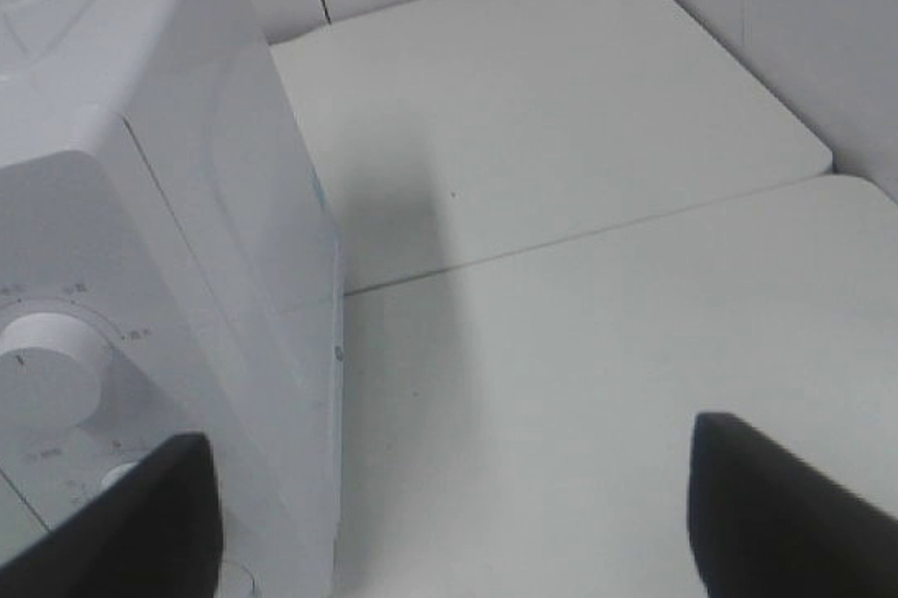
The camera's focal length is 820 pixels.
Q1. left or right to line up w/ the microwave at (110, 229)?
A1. left

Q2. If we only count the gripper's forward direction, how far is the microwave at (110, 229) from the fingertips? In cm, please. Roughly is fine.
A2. 13 cm

